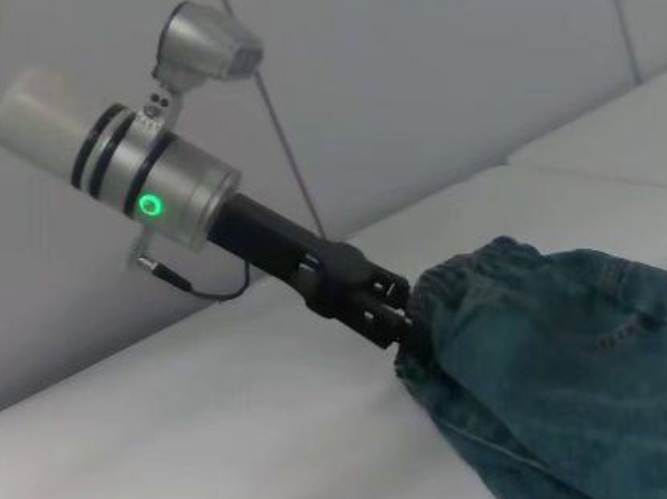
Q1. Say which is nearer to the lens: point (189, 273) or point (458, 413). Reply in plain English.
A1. Weighing point (189, 273) against point (458, 413) for camera distance, the nearer is point (458, 413).

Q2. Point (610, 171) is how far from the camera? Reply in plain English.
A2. The camera is separated from point (610, 171) by 81.8 centimeters.

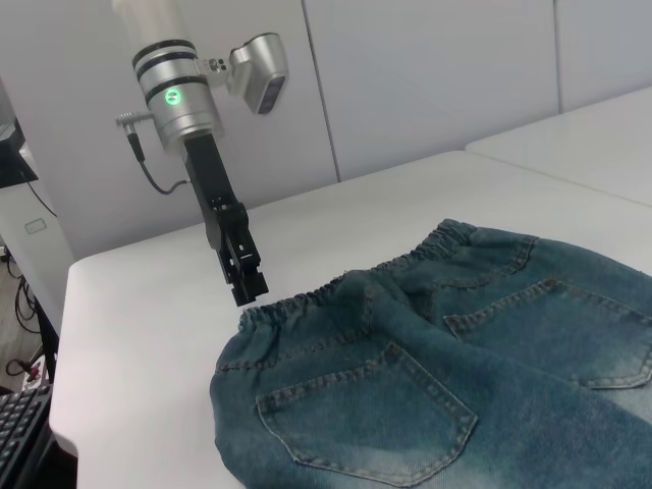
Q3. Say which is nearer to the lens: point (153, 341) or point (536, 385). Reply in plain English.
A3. Weighing point (153, 341) against point (536, 385) for camera distance, the nearer is point (536, 385).

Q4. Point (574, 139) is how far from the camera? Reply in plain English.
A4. The camera is separated from point (574, 139) by 87.4 centimeters.

